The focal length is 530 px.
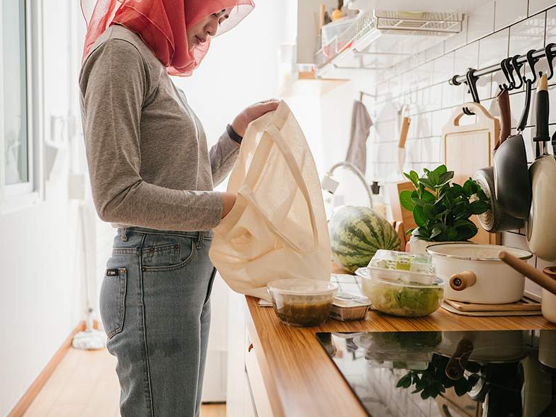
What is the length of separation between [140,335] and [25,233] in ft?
6.17

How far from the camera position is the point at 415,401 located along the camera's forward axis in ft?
2.11

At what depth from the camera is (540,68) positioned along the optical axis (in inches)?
44.9

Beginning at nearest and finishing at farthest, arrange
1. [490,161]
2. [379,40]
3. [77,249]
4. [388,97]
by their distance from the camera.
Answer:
[490,161] → [379,40] → [388,97] → [77,249]

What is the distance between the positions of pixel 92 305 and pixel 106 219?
319 centimetres

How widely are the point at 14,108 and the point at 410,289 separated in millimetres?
2409

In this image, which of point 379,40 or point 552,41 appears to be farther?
point 379,40

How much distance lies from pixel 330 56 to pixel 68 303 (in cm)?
259

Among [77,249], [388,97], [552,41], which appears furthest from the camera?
[77,249]

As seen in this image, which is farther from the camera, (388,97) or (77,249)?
(77,249)

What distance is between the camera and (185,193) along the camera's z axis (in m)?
1.02

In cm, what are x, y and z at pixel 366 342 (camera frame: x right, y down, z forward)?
(15, 22, 87)

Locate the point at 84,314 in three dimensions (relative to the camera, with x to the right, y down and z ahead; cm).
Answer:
(-145, 80, 396)

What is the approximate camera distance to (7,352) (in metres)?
2.41

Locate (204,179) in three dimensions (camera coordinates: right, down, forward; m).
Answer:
(-0.17, -0.06, 1.19)

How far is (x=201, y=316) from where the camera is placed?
127 cm

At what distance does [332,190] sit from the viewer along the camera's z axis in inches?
75.8

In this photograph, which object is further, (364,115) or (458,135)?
(364,115)

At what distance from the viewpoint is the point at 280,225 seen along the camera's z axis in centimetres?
108

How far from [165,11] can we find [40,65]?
2157 millimetres

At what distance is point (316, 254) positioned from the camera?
1105 mm

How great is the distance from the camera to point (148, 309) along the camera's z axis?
3.54 ft

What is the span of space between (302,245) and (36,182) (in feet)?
7.66
